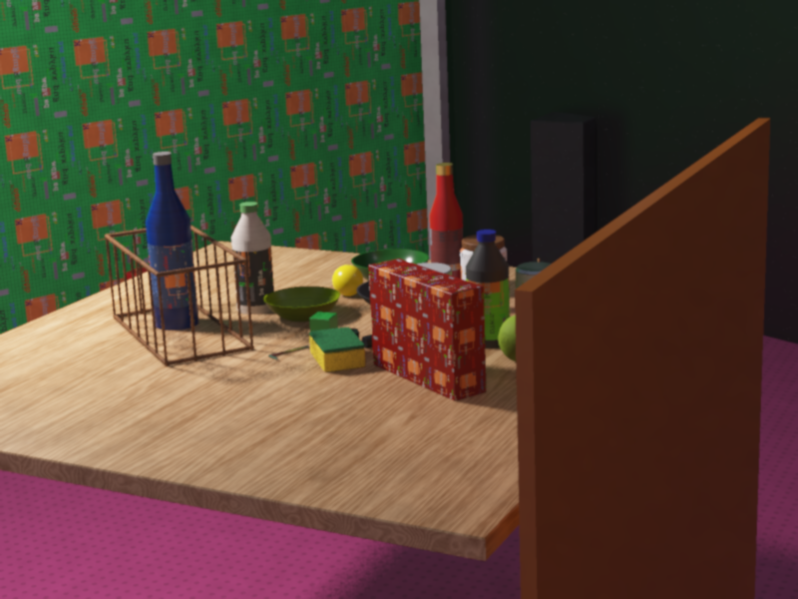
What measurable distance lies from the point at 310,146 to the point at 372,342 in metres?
3.35

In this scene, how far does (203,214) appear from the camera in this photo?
206.22 inches

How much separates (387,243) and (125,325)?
134.25 inches

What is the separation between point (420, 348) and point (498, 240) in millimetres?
503

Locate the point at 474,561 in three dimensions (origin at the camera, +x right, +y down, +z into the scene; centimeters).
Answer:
(17.5, 60.9, 330.7)

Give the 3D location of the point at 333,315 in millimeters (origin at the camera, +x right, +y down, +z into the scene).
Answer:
(-109, 27, 2371)

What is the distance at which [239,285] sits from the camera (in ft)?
8.24

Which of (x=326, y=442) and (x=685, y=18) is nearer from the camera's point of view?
(x=326, y=442)

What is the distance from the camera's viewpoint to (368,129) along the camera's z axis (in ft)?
18.55

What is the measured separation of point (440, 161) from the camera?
5.68 metres

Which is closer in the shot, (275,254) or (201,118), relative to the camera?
(275,254)

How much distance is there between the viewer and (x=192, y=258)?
96.06 inches

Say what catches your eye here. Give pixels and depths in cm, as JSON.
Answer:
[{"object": "bottle", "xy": [258, 260], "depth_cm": 249.3}, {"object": "bowl", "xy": [301, 301], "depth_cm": 253.5}]

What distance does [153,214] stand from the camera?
240.4 centimetres

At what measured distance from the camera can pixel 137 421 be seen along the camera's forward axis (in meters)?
2.04

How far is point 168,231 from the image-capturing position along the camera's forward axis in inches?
94.38

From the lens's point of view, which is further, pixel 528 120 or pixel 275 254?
pixel 528 120

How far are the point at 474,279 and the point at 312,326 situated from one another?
296mm
